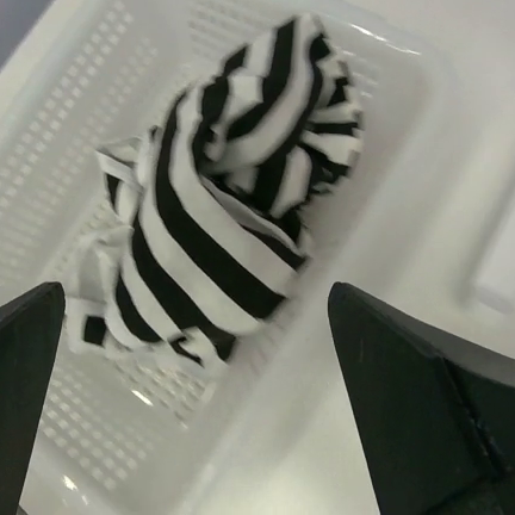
Seen from the wrist camera, the white perforated basket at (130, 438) is offset from the fingertips by 5.0 centimetres left.
Along the gripper's pointing direction, the white perforated basket lies ahead of the fingertips by 2.6 centimetres.
